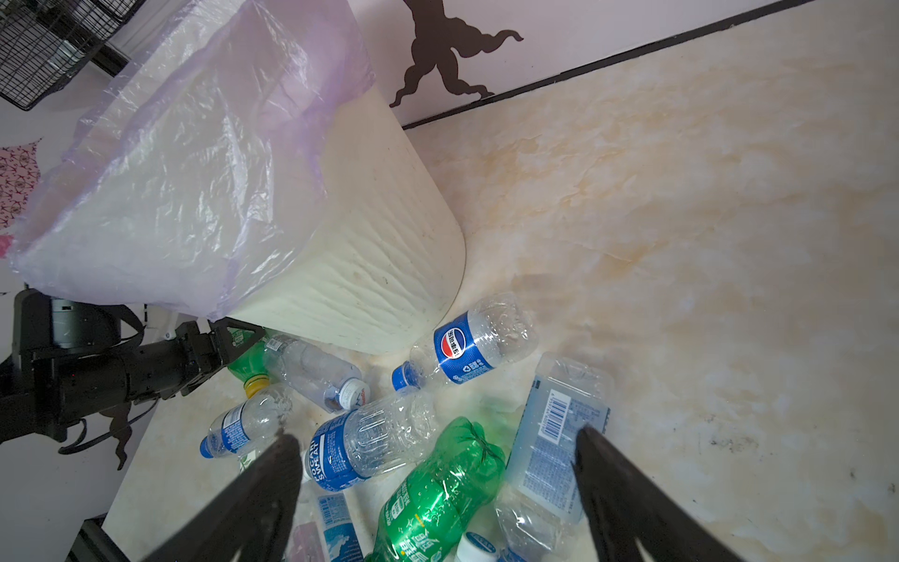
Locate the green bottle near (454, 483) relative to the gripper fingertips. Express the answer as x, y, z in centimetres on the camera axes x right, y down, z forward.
(1.5, 11.0, 15.6)
